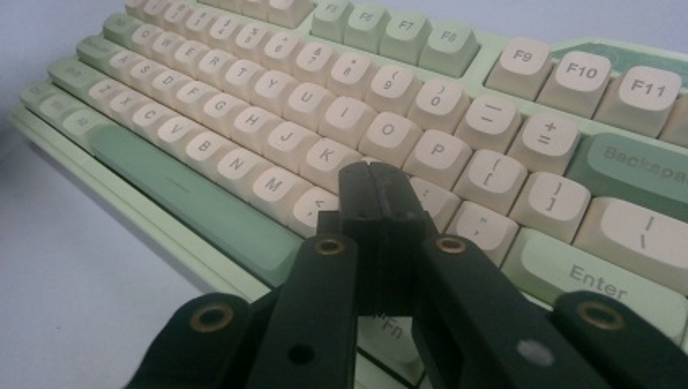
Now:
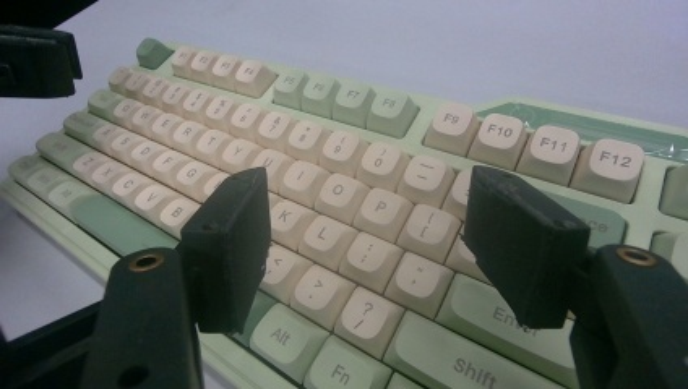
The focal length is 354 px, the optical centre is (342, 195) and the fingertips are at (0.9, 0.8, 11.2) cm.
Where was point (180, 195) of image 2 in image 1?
[206, 128]
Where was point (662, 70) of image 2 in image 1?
out of view
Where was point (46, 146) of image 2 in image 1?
[58, 71]
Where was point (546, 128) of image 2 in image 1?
[640, 69]
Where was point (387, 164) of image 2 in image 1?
[445, 103]
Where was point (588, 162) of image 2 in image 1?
[685, 112]
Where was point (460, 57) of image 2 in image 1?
out of view
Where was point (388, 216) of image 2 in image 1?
[446, 160]
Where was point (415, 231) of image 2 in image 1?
[478, 178]
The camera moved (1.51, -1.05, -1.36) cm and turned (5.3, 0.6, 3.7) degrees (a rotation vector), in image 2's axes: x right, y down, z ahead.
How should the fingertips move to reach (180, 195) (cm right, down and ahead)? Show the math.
Match in image 1: (206, 128)
Lens distortion: small
Without the rotation = (206, 128) rotated by (-5.3, -0.6, -3.7) degrees = (200, 170)
Shift in y = 170 - 195 = -25 px
Pixels from centre = 170 - 195 = -25 px
Depth = (focal length · move down - pixels from centre · move ahead) / shift = (354 · (-1.05) - (-25) · (-1.36)) / (-25) = (-371.7 - 34) / (-25) = -405.7 / (-25) = 16.2 cm
Right of the camera = (x - centre x) · depth / focal length = (180 - 342) · 16.2 / 354 = -7.4 cm
Down from the camera = (y - centre y) · depth / focal length = (195 - 195) · 16.2 / 354 = 0.0 cm
Offset = (right, down, depth) - fingertips = (-7.4, 0.0, 16.2) - (0.9, 0.8, 11.2) = (-8.3, -0.8, 5.0) cm
Between the fingers? no
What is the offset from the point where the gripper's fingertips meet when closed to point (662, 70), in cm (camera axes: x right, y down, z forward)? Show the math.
Match in image 1: out of view, so can't triangulate
Depth ≈ 18.4 cm
Right of the camera ≈ 16.8 cm
Down from the camera ≈ -6.6 cm
Offset = (right, down, depth) - fingertips = (16.8, -6.6, 18.4) - (0.9, 0.8, 11.2) = (15.9, -7.4, 7.2) cm
Between the fingers? no
